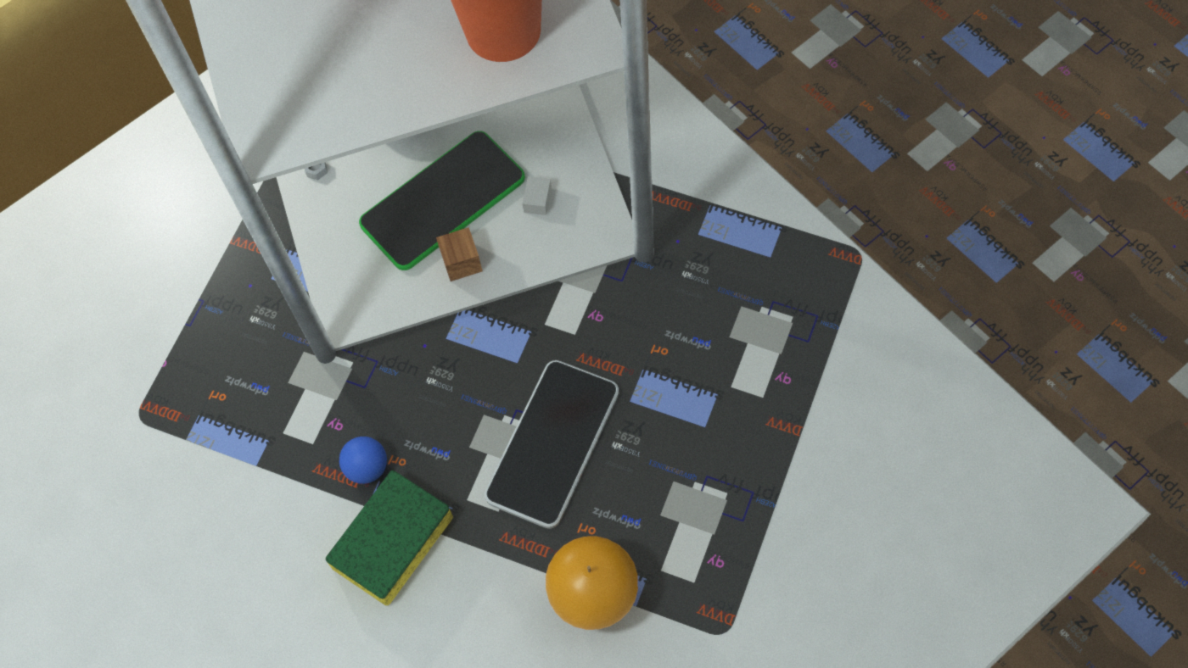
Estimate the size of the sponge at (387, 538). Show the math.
Actual size ~ 9.5 cm
Endpoints: (354, 584), (423, 490)
Size in pixels = sqrt((423 - 354)**2 + (584 - 490)**2) = 117 px
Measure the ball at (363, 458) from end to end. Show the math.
Actual size ~ 3.9 cm
Endpoints: (363, 436), (363, 483)
Size in pixels = 483 - 436 = 47 px
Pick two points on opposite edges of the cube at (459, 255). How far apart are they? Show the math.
Actual size ~ 4.1 cm
Endpoints: (452, 232), (466, 276)
Size in pixels = sqrt((466 - 452)**2 + (276 - 232)**2) = 46 px
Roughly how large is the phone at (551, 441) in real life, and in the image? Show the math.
Actual size ~ 14.2 cm
Endpoints: (517, 516), (585, 370)
Size in pixels = sqrt((585 - 517)**2 + (516 - 370)**2) = 161 px
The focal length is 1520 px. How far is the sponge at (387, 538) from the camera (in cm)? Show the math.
Distance from the camera = focal length * actual size / size in pixels = 1520 * 9.5 / 117 = 123.4 cm
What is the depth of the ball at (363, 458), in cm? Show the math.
Distance from the camera = focal length * actual size / size in pixels = 1520 * 3.9 / 47 = 126.1 cm
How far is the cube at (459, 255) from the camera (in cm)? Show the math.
Distance from the camera = focal length * actual size / size in pixels = 1520 * 4.1 / 46 = 135.5 cm
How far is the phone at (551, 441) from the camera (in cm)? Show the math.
Distance from the camera = focal length * actual size / size in pixels = 1520 * 14.2 / 161 = 134.1 cm
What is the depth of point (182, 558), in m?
1.28
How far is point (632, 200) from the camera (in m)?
1.28
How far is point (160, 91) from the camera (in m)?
1.62
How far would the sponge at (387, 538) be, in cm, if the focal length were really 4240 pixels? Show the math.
Distance from the camera = focal length * actual size / size in pixels = 4240 * 9.5 / 117 = 344.3 cm
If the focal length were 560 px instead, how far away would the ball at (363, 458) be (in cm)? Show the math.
Distance from the camera = focal length * actual size / size in pixels = 560 * 3.9 / 47 = 46.5 cm
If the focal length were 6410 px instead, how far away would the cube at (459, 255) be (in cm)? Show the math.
Distance from the camera = focal length * actual size / size in pixels = 6410 * 4.1 / 46 = 571.3 cm
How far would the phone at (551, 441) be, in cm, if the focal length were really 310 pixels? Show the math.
Distance from the camera = focal length * actual size / size in pixels = 310 * 14.2 / 161 = 27.3 cm
